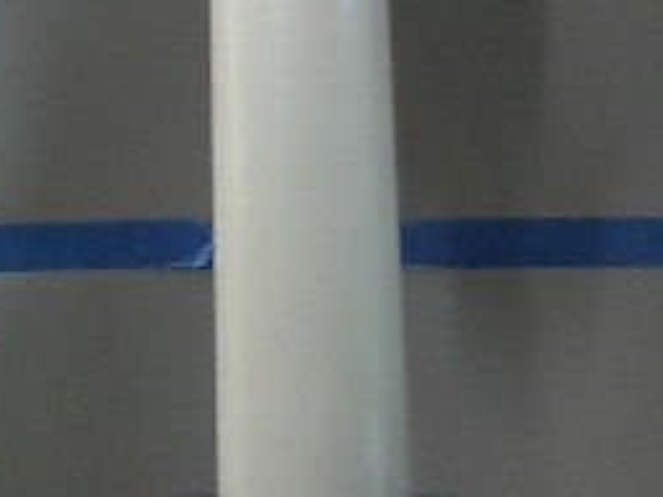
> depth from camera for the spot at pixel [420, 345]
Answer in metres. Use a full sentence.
Measured from the camera, the spot at pixel [420, 345] is 0.241 metres away.
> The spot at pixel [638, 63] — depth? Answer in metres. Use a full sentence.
The depth of the spot at pixel [638, 63] is 0.226 metres.
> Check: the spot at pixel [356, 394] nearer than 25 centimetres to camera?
yes
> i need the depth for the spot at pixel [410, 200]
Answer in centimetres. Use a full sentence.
The distance between the lens and the spot at pixel [410, 200] is 23.3 centimetres.
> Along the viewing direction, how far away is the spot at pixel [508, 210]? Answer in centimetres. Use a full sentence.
The camera sees the spot at pixel [508, 210] at a depth of 23.4 centimetres.
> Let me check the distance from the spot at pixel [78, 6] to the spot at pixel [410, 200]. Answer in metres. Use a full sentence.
The distance from the spot at pixel [78, 6] to the spot at pixel [410, 200] is 0.073 metres.
